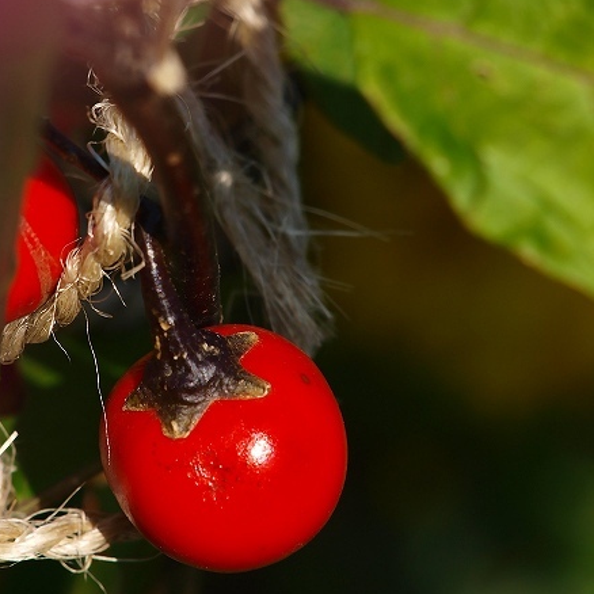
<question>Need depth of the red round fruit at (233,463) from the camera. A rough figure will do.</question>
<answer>around 0.16 m</answer>
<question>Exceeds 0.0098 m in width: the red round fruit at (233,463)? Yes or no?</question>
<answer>yes</answer>
